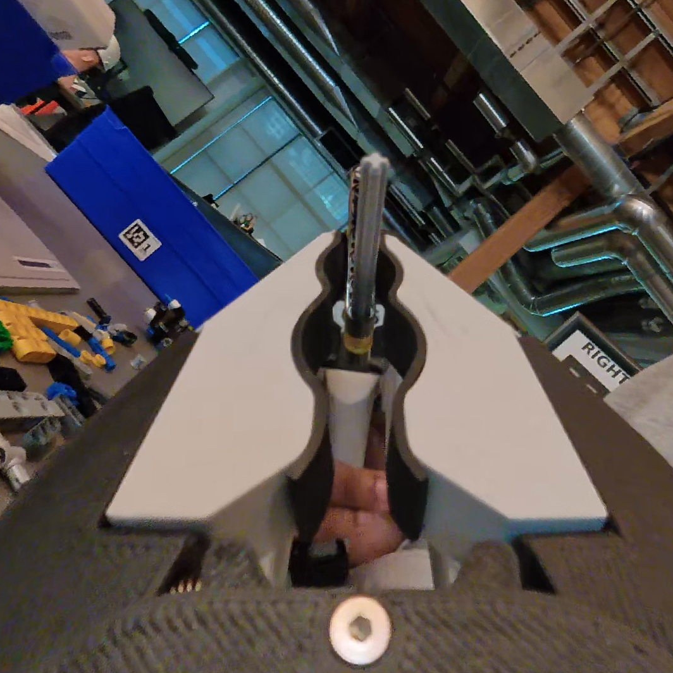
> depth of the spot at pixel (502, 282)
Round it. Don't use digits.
Fifteen feet
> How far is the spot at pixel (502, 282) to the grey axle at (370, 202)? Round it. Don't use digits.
Fifteen feet
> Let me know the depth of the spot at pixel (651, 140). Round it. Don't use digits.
Nine feet
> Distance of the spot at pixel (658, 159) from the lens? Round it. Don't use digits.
Ten feet
